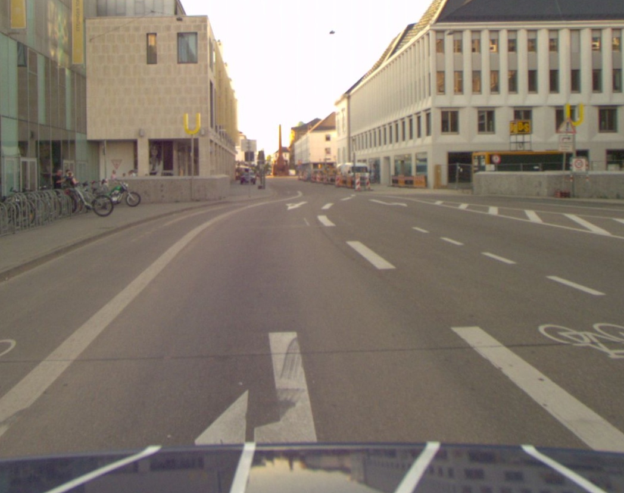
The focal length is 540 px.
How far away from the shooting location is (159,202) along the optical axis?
25548mm

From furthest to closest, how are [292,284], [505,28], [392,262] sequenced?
[505,28] > [392,262] > [292,284]

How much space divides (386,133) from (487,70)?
54.3 feet

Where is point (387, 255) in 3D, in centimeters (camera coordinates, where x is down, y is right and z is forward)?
(12, 127, 1001)

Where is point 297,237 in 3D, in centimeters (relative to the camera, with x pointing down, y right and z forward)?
(-24, -43, 1273)

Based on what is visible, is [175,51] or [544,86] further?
[544,86]

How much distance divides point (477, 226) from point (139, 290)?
30.3 feet

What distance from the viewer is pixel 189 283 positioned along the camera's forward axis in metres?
7.89

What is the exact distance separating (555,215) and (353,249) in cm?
943

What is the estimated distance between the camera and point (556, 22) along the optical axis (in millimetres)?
43700

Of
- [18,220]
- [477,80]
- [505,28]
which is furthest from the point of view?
[477,80]

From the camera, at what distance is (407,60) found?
166ft

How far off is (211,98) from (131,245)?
33.4 m

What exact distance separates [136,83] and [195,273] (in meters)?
37.0

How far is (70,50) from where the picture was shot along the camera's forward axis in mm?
36290

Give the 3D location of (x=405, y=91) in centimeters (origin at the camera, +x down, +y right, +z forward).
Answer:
(-1495, 868, 5217)

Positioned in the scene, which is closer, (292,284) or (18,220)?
(292,284)

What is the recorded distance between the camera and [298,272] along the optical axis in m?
8.63

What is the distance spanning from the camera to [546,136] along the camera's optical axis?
44.9 m

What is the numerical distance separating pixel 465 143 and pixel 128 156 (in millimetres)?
28074

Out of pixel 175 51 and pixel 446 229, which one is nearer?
pixel 446 229

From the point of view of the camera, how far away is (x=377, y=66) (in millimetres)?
65658

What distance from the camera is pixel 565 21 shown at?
43.9 m
